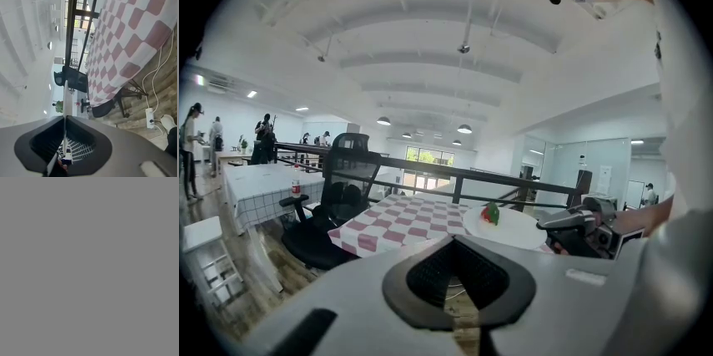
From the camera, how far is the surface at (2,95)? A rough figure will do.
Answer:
It's 215 cm away.
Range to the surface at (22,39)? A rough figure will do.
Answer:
It's about 283 cm away.
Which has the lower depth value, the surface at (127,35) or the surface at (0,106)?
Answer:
The nearer one is the surface at (127,35).
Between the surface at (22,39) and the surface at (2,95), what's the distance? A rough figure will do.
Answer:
Somewhere around 317 cm.
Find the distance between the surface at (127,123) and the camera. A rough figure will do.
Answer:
I'd say 130 cm.
